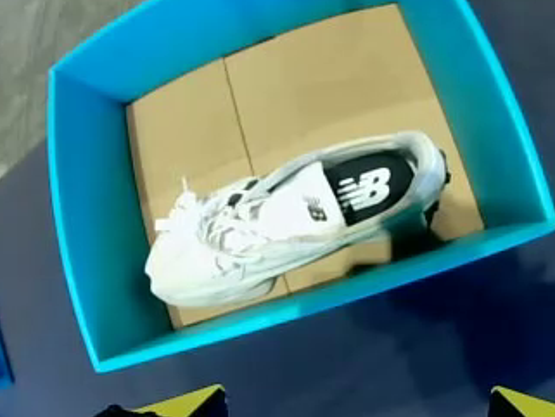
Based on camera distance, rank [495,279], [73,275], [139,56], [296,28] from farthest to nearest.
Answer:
[296,28]
[139,56]
[495,279]
[73,275]

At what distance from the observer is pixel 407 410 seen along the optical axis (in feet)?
1.051

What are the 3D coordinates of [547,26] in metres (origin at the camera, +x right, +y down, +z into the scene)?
(0.318, -0.252, 0.328)

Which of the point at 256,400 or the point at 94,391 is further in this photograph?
the point at 94,391

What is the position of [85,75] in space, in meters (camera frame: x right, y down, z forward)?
(-0.218, -0.150, 0.345)

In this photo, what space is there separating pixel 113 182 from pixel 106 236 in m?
0.069

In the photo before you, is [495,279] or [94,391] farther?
[94,391]

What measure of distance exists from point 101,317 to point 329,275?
0.735 ft

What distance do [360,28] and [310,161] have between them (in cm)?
21.2

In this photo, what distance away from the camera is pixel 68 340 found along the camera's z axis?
1.438 ft

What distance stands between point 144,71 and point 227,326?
0.309 meters

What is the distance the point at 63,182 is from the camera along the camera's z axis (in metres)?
0.297

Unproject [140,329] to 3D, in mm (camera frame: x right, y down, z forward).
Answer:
(-142, 114, 335)

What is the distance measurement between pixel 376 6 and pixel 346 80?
0.359 ft

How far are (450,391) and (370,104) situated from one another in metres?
0.316

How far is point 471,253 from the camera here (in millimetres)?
200

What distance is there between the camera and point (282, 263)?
282mm

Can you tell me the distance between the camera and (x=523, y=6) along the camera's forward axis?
0.338 m

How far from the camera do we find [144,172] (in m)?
0.419

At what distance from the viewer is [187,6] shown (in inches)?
12.14

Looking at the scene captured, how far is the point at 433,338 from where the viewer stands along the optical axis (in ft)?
1.062

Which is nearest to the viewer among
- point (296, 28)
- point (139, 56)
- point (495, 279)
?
point (495, 279)

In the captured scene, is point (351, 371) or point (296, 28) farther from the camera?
point (296, 28)
